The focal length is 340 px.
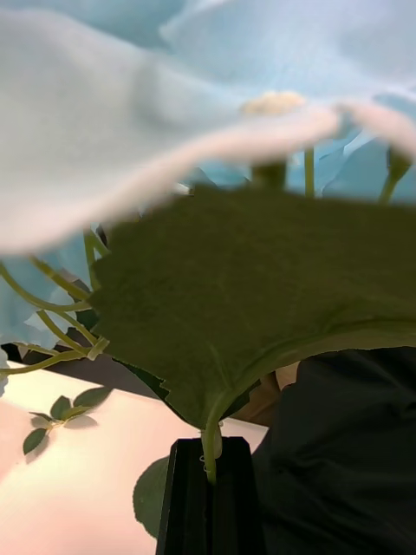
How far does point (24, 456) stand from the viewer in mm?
500

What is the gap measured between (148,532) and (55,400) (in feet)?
0.999

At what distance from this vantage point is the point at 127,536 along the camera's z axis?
0.377 meters

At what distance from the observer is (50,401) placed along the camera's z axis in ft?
1.944

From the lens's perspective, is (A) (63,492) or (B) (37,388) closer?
(A) (63,492)

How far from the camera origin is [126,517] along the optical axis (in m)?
0.396

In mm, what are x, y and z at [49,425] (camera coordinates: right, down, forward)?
(-245, 234, 539)

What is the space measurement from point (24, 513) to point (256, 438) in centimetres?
30.7

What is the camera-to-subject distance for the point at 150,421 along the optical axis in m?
0.515

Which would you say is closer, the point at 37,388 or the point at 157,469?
the point at 157,469

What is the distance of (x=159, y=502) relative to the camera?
388mm

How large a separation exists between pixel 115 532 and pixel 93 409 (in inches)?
8.04

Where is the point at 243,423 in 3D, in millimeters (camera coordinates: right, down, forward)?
(56, 204, 478)

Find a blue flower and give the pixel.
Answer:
(172, 104)

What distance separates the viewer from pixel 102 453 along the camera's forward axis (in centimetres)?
48.1

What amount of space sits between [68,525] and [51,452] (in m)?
0.121

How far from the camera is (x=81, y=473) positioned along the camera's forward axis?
17.97 inches
